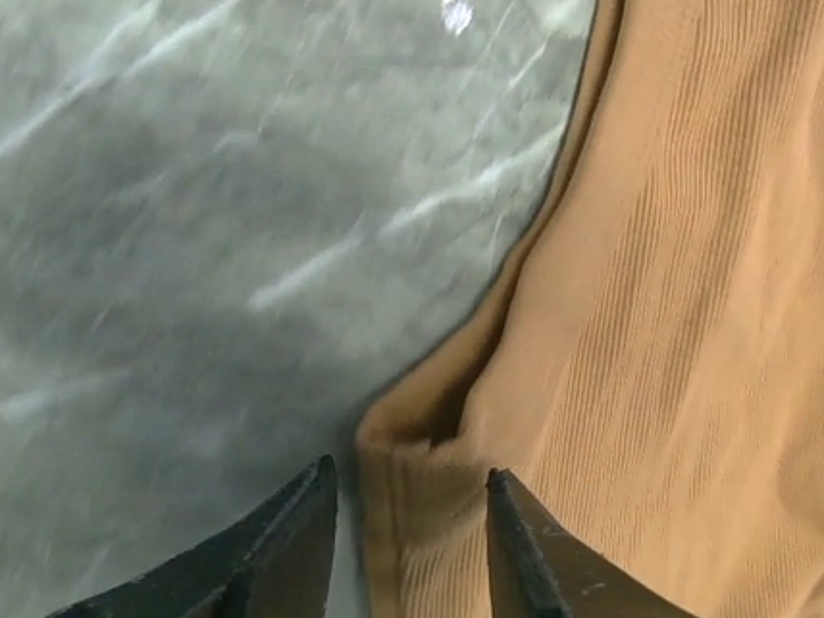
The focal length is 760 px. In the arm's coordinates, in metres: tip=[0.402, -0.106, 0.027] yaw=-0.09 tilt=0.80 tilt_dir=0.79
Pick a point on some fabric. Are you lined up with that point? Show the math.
Fabric: at (761, 351)
Going straight down, the gripper lands at: (385, 466)
Error right in the picture ≈ 0.121 m
Error up in the picture ≈ 0.010 m
Picture right, in the arm's axes = (cos(yaw), sin(yaw)) = (cos(-0.09), sin(-0.09)) = (0.996, -0.090)
Picture up, in the arm's axes = (-sin(yaw), cos(yaw)) = (0.090, 0.996)
Move = error right × picture right + error up × picture up = 0.121 × (0.996, -0.090) + 0.010 × (0.090, 0.996) = (0.121, -0.001) m
Goal = tip + move = (0.402, -0.106) + (0.121, -0.001) = (0.523, -0.107) m
Length of the move = √(0.121² + (-0.001)²) = 0.121 m
Lined up (within 0.02 m)? 0.121 ≥ 0.02, so no
